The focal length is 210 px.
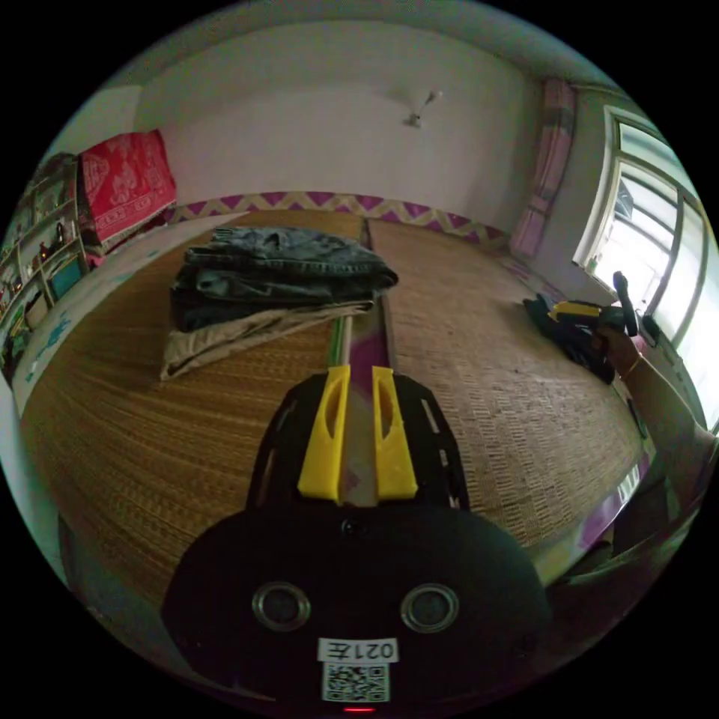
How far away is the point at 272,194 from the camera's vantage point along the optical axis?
143.2cm

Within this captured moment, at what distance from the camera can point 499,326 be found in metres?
0.59

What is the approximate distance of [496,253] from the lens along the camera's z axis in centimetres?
155.4

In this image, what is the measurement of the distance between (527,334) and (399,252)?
2.210 ft

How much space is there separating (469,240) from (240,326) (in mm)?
2254

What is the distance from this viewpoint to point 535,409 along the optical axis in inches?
14.58

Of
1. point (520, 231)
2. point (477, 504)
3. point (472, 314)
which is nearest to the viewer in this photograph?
point (477, 504)

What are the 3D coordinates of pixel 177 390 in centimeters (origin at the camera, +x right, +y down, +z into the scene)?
(-30.9, 4.0, 27.2)

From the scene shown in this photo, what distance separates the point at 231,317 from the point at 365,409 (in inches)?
11.28

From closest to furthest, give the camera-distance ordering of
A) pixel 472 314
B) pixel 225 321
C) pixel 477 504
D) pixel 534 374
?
pixel 477 504 → pixel 225 321 → pixel 534 374 → pixel 472 314

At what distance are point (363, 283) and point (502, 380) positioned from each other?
0.37 m

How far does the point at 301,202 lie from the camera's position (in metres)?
1.52

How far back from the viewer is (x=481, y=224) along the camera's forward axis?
5.425ft

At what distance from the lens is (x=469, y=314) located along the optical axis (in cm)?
59.6

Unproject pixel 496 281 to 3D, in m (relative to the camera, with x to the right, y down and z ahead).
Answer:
(0.700, -0.445, 0.929)

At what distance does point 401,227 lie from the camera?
1453 millimetres

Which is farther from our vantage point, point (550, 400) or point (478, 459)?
point (550, 400)

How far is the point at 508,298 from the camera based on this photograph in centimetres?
78.8

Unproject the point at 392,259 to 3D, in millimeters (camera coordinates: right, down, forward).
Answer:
(121, -447, 821)

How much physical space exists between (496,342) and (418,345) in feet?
0.84

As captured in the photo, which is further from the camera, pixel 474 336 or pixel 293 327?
pixel 474 336

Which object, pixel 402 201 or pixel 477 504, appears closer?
pixel 477 504

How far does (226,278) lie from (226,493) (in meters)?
0.33
